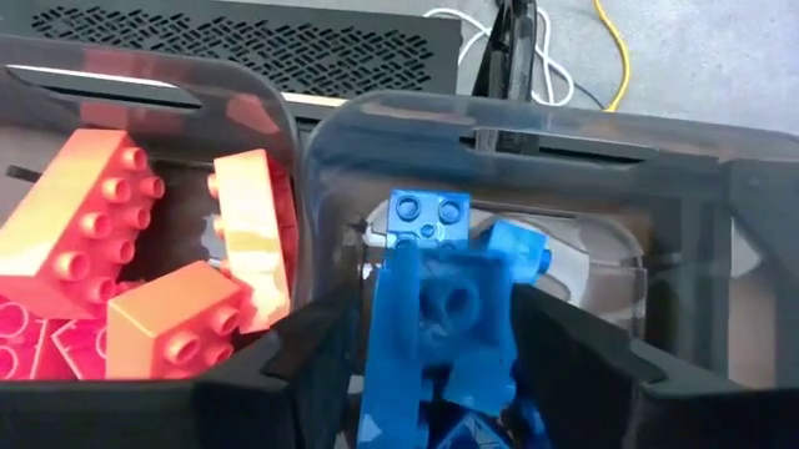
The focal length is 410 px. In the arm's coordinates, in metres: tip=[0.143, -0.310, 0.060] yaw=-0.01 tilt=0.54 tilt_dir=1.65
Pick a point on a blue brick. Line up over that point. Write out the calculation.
Blue brick: at (436, 306)
Spot straight below the gripper: (439, 294)
Offset right in the image ≈ -0.001 m
Offset up in the image ≈ -0.004 m
Image right, in the arm's axes = (cos(yaw), sin(yaw)) = (cos(-0.01), sin(-0.01)) = (1.000, -0.010)
Image up, in the arm's axes = (-sin(yaw), cos(yaw)) = (0.010, 1.000)
Move = offset right · image right + offset up · image up = -0.001 · (1.000, -0.010) + (-0.004) · (0.010, 1.000) = (-0.001, -0.004) m
Goal = tip + move = (0.143, -0.310) + (-0.001, -0.004) = (0.142, -0.314) m
Length of the move = √((-0.001)² + (-0.004)²) = 0.004 m
Already lined up (within 0.02 m)? 0.004 < 0.02, so yes
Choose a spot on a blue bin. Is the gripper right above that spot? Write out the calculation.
Blue bin: at (676, 225)
Spot straight below the gripper: (439, 294)
Offset right in the image ≈ 0.094 m
Offset up in the image ≈ 0.026 m
Image right, in the arm's axes = (cos(yaw), sin(yaw)) = (cos(-0.01), sin(-0.01)) = (1.000, -0.010)
Image up, in the arm's axes = (-sin(yaw), cos(yaw)) = (0.010, 1.000)
Move = offset right · image right + offset up · image up = 0.094 · (1.000, -0.010) + 0.026 · (0.010, 1.000) = (0.094, 0.025) m
Goal = tip + move = (0.143, -0.310) + (0.094, 0.025) = (0.237, -0.285) m
Length of the move = √(0.094² + 0.025²) = 0.097 m
Lined up (within 0.02 m)? 0.097 ≥ 0.02, so no
